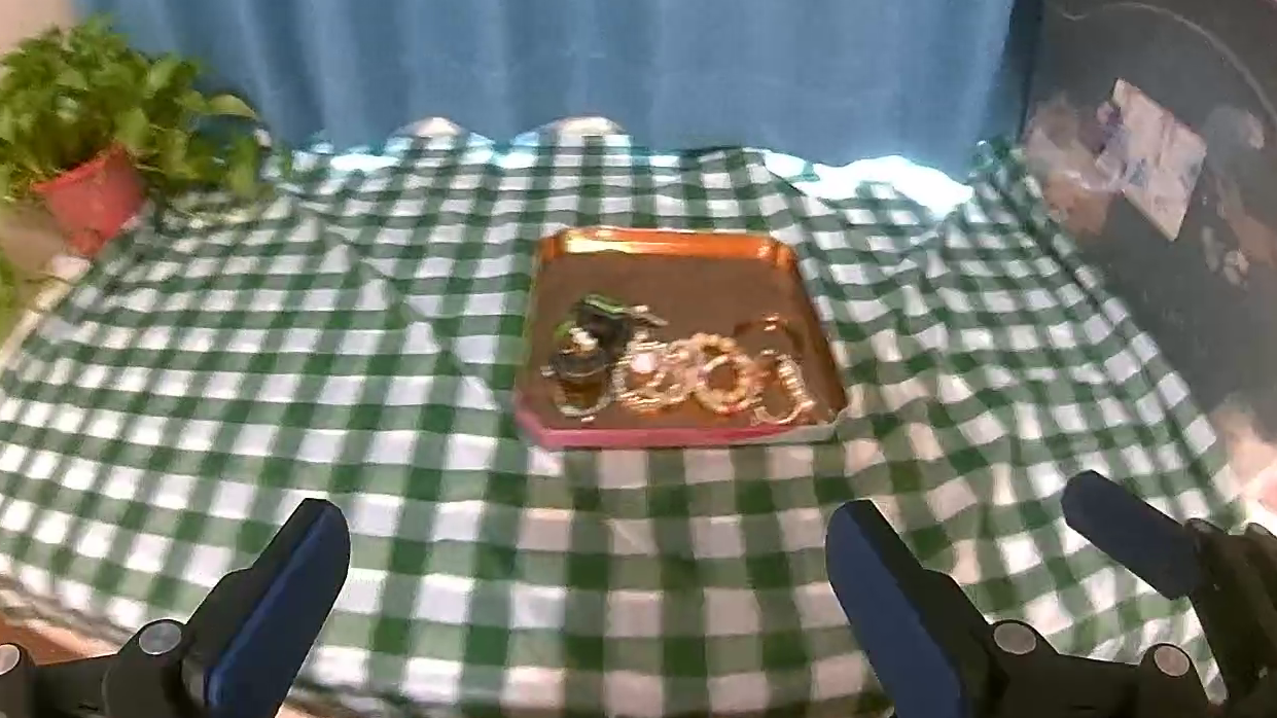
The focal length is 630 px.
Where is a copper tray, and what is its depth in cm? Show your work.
Pixel: (704, 282)
Edge pixels: (525, 337), (825, 337)
Size in pixels = 825 - 525 = 300 px
True size ~ 26.0 cm
Distance = focal length * true size / size in pixels = 630 * 26.0 / 300 = 54.6 cm
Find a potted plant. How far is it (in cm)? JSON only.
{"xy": [86, 123], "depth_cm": 52.3}
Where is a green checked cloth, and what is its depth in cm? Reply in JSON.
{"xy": [326, 337], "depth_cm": 53.5}
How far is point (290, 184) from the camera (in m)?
0.741
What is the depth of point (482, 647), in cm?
33.5
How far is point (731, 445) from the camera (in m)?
0.442
